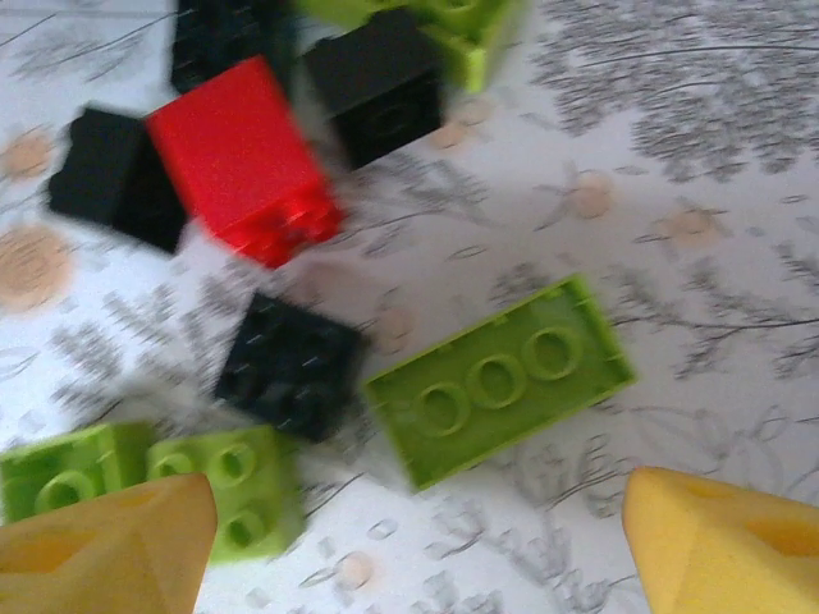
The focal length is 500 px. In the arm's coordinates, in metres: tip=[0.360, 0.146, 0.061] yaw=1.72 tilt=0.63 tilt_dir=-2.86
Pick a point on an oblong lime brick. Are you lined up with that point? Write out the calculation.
Oblong lime brick: at (499, 380)
Where the gripper would land, going straight down: (430, 472)
Error right in the picture ≈ 0.019 m
Error up in the picture ≈ 0.022 m
Picture right, in the arm's axes = (cos(yaw), sin(yaw)) = (cos(1.72), sin(1.72)) = (-0.149, 0.989)
Picture up, in the arm's axes = (-sin(yaw), cos(yaw)) = (-0.989, -0.149)
Move = error right × picture right + error up × picture up = 0.019 × (-0.149, 0.989) + 0.022 × (-0.989, -0.149) = (-0.025, 0.016) m
Target = tip + move = (0.360, 0.146) + (-0.025, 0.016) = (0.335, 0.162) m
Length of the move = √((-0.025)² + 0.016²) = 0.030 m
Lined up (within 0.02 m)? 0.030 ≥ 0.02, so no
